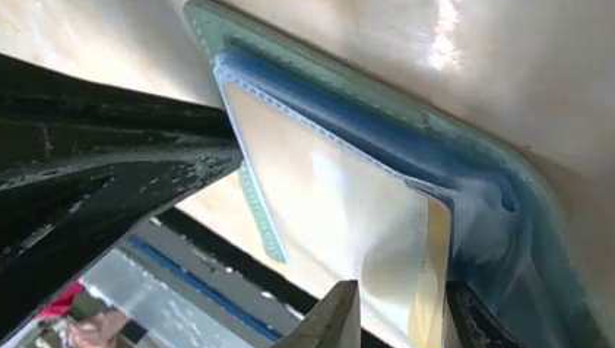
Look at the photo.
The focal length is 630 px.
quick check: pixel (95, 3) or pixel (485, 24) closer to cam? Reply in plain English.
It's pixel (485, 24).
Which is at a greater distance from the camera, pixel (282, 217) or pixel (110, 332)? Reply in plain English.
Pixel (110, 332), by depth.
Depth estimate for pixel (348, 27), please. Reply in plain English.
Roughly 10.9 cm from the viewpoint.
